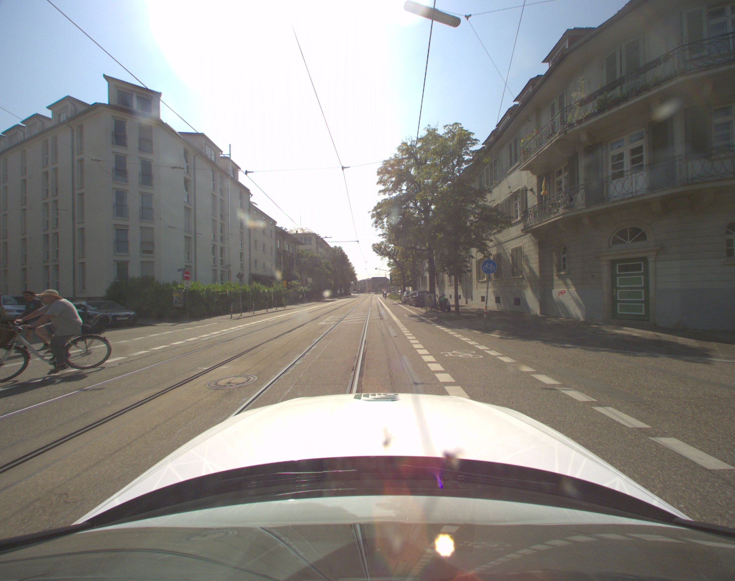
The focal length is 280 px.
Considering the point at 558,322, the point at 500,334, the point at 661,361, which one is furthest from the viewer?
the point at 558,322

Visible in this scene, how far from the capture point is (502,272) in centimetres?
1828

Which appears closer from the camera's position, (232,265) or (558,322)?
(558,322)

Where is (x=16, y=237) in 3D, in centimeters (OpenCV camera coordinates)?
(-3350, -479, 2588)

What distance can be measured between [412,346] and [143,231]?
2462cm

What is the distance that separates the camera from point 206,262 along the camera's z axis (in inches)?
1117

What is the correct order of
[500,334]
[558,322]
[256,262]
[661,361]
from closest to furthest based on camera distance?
[661,361] < [500,334] < [558,322] < [256,262]

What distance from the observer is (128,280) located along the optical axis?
2111 centimetres

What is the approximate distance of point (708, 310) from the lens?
348 inches

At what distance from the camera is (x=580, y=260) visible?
1180 centimetres

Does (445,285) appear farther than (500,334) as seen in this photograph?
Yes

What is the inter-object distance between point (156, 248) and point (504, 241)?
2627 centimetres

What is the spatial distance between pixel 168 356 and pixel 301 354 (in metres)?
3.44

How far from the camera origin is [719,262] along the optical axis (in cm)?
875

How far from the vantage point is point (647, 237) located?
9.80 meters

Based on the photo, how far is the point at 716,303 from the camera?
8778mm

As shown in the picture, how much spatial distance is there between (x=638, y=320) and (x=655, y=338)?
2565mm

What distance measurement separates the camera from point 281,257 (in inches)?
2054

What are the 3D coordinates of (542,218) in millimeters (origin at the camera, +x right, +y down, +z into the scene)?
(8721, -3593, 14165)

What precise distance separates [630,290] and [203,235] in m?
32.6

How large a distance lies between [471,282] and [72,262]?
33195 millimetres

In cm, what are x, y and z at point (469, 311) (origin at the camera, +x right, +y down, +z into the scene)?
(637, 148, 1812)

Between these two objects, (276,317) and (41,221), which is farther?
(41,221)
